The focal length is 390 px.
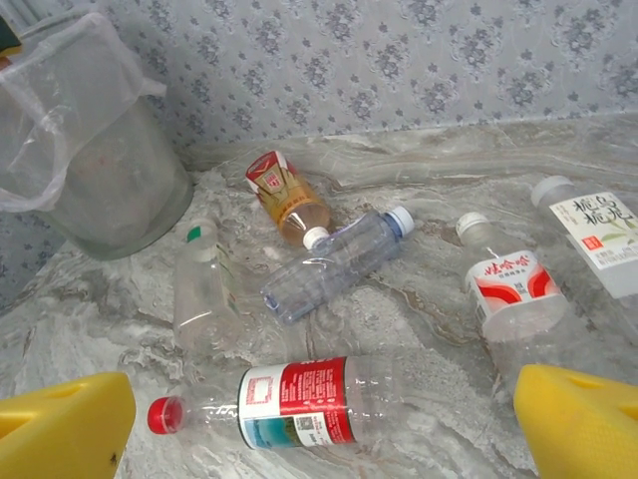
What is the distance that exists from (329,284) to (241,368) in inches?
5.00

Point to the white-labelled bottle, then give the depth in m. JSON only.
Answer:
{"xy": [606, 225], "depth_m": 0.328}

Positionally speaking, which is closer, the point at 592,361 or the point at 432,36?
the point at 592,361

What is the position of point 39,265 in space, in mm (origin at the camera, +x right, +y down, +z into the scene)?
(-523, 48, 717)

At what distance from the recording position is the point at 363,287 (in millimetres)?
427

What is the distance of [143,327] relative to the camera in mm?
490

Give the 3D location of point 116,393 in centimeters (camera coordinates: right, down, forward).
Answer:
(-4.6, 3.5, 8.8)

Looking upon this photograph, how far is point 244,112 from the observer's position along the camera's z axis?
706 mm

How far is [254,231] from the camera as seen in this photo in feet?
1.80

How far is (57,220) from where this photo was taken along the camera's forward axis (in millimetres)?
522

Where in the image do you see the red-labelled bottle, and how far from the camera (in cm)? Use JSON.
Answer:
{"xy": [299, 404], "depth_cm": 30.1}

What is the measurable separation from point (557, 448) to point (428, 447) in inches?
10.21

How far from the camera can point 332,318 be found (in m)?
0.41

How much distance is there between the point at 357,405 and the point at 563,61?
0.48 meters

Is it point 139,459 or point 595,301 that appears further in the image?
point 139,459

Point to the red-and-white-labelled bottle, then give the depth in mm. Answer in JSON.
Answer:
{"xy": [510, 284], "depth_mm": 309}

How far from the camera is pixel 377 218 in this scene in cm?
42.1

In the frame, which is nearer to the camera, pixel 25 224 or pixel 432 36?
pixel 432 36

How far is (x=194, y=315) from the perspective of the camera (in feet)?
1.26

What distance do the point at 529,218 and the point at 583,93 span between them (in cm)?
21.6
